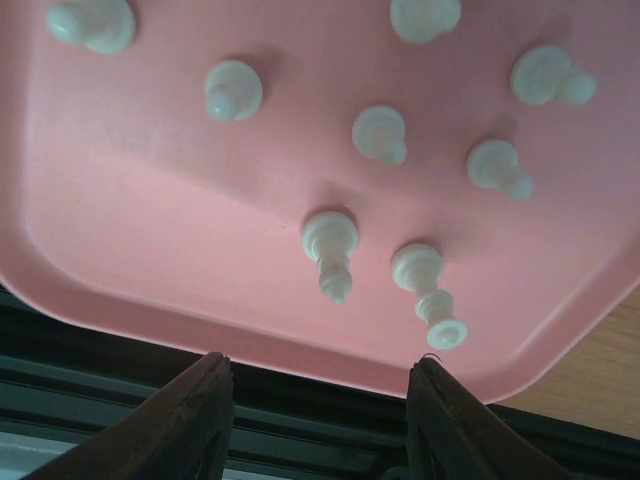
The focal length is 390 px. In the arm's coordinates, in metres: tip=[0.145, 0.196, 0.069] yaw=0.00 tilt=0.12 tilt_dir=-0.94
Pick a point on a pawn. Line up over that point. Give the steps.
Pawn: pixel (101, 25)
Where the gripper would land: (315, 262)
Offset right in the picture ≈ -0.051 m
Offset up in the picture ≈ 0.074 m
Picture right, in the arm's axes = (cos(yaw), sin(yaw)) = (cos(0.00), sin(0.00)) = (1.000, 0.000)
Picture up, in the arm's axes = (-sin(yaw), cos(yaw)) = (0.000, 1.000)
Move = offset right × picture right + offset up × picture up = -0.051 × (1.000, 0.000) + 0.074 × (0.000, 1.000) = (-0.051, 0.074) m
New position = tip + move = (0.145, 0.196) + (-0.051, 0.074) = (0.094, 0.270) m
Distance to move = √((-0.051)² + 0.074²) = 0.090 m
Lined up already (within 0.02 m)? 0.090 ≥ 0.02, so no
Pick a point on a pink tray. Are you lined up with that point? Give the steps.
Pink tray: pixel (152, 217)
Where the gripper would land: (315, 262)
Offset right in the picture ≈ -0.054 m
Offset up in the picture ≈ 0.017 m
Picture right, in the arm's axes = (cos(yaw), sin(yaw)) = (cos(0.00), sin(0.00)) = (1.000, 0.000)
Picture up, in the arm's axes = (-sin(yaw), cos(yaw)) = (0.000, 1.000)
Move = offset right × picture right + offset up × picture up = -0.054 × (1.000, 0.000) + 0.017 × (0.000, 1.000) = (-0.054, 0.017) m
New position = tip + move = (0.145, 0.196) + (-0.054, 0.017) = (0.091, 0.213) m
Distance to move = √((-0.054)² + 0.017²) = 0.057 m
Lined up (within 0.02 m)? 0.057 ≥ 0.02, so no
